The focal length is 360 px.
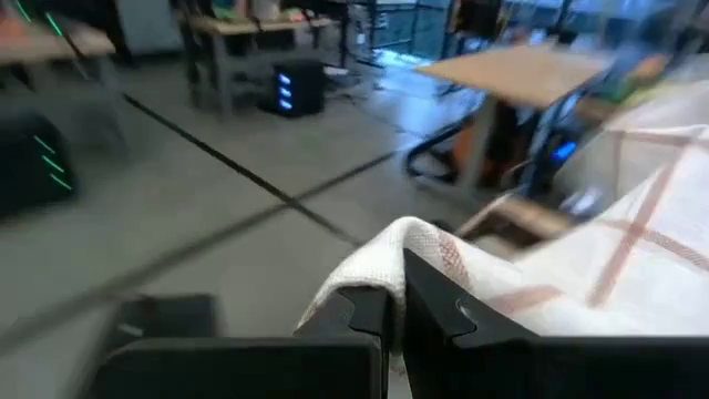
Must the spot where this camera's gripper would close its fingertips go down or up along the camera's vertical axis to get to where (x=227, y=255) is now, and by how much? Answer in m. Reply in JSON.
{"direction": "down", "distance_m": 0.241}

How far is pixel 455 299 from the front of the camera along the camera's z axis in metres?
0.071

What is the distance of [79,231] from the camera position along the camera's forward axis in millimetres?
1848

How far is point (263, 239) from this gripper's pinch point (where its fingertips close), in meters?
1.865

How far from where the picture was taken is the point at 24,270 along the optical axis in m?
1.604

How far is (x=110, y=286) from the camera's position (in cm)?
156.3

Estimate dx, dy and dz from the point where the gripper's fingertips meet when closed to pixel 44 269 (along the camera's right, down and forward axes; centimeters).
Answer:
(-143.7, 28.6, 150.9)

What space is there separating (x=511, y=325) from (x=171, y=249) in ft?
6.476

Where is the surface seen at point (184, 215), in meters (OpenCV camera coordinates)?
(-0.983, 0.072, 2.028)

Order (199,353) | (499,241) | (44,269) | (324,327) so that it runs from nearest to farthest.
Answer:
(199,353), (324,327), (499,241), (44,269)

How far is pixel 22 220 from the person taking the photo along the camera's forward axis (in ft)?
6.201

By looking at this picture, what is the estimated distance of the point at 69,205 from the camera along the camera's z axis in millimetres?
2020

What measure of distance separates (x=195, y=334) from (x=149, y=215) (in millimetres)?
1477

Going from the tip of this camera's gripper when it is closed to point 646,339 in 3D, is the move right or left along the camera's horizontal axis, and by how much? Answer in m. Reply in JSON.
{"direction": "right", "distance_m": 0.019}

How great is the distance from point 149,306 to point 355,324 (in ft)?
3.148

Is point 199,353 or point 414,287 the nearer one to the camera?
point 199,353

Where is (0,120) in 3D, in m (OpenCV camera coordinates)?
(-1.814, -0.420, 1.807)

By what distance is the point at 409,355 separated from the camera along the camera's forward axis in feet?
0.275

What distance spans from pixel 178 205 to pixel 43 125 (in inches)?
30.06

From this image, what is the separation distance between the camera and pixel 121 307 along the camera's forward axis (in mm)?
840

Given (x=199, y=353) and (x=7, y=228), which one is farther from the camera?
(x=7, y=228)

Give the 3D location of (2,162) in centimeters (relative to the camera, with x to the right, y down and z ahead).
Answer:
(-177.6, -20.3, 178.0)

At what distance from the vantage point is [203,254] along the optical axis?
5.776ft

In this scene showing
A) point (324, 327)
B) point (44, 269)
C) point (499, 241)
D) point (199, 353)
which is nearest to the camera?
point (199, 353)

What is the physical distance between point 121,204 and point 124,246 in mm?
417

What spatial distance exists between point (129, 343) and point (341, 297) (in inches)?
35.02

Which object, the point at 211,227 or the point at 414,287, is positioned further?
the point at 211,227
